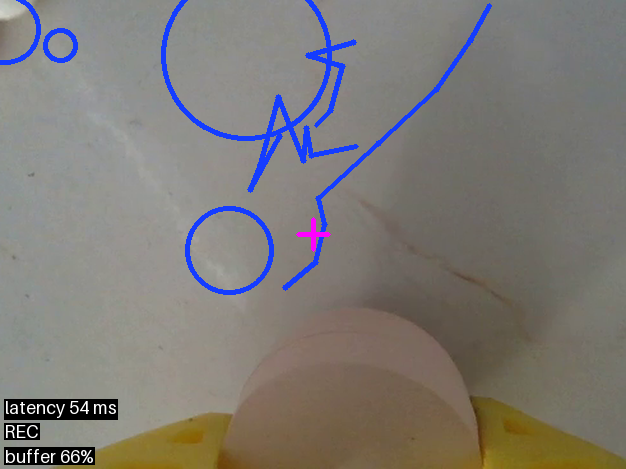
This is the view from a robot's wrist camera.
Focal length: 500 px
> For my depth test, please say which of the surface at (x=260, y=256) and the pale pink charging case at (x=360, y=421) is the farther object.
surface at (x=260, y=256)
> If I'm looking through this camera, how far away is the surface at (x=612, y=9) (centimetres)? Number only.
7.8
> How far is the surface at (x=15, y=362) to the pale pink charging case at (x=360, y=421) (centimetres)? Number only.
9.2
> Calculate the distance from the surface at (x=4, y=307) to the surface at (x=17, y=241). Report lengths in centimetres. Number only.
1.7
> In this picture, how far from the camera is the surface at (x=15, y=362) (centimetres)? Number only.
12.0
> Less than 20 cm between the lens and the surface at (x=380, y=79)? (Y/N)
Y.
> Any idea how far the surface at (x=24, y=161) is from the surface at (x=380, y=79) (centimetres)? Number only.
7.5
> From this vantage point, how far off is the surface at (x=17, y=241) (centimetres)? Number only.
11.2
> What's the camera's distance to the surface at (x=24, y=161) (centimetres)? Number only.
10.6
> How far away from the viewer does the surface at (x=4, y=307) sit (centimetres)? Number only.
11.7
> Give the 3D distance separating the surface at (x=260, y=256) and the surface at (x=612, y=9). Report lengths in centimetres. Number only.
7.4
